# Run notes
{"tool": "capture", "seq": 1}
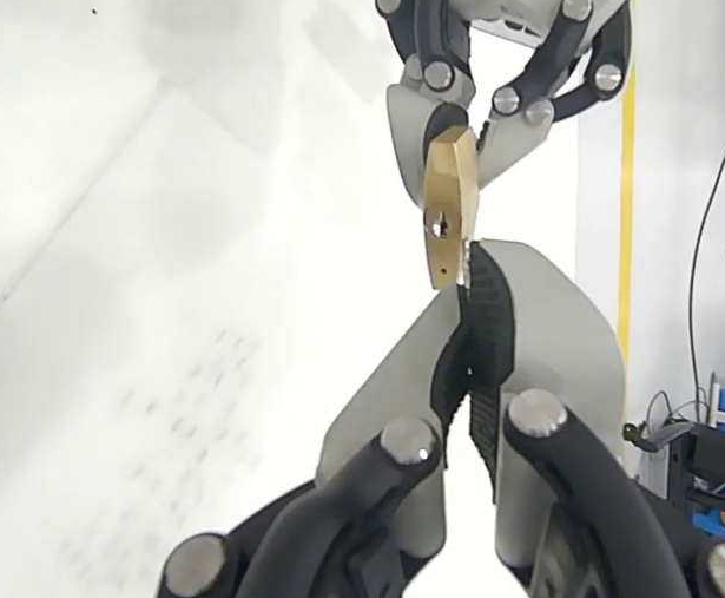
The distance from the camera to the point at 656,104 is 2.03 meters.
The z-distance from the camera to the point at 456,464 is 0.47 meters.
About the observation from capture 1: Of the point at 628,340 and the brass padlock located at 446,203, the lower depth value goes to the brass padlock located at 446,203.
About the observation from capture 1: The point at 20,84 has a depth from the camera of 0.26 meters.
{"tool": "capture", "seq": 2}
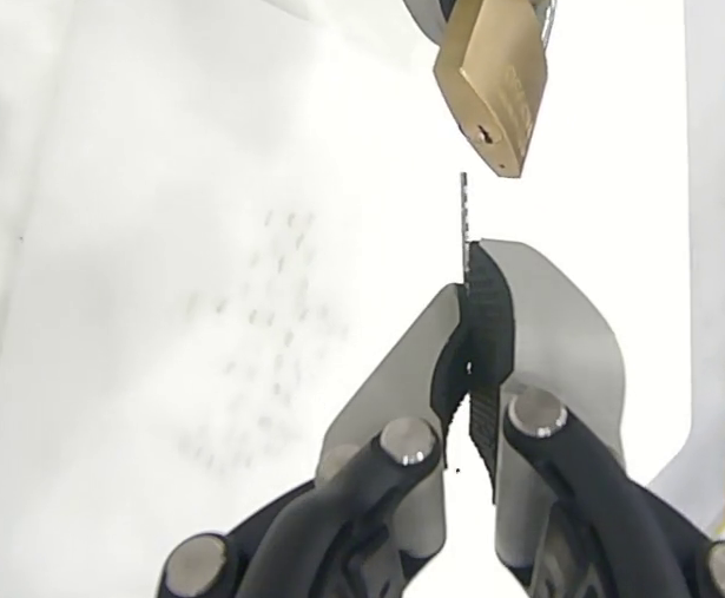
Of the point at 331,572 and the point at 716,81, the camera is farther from the point at 716,81.
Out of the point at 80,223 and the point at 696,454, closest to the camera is the point at 80,223.
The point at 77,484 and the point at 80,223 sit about 0.12 meters from each other.
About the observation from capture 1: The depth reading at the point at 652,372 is 2.26 meters.
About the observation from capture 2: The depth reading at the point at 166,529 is 0.31 meters.
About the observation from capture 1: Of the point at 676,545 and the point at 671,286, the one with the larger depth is the point at 671,286.
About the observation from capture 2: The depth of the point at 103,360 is 0.27 meters.
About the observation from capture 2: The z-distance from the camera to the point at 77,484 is 0.28 meters.
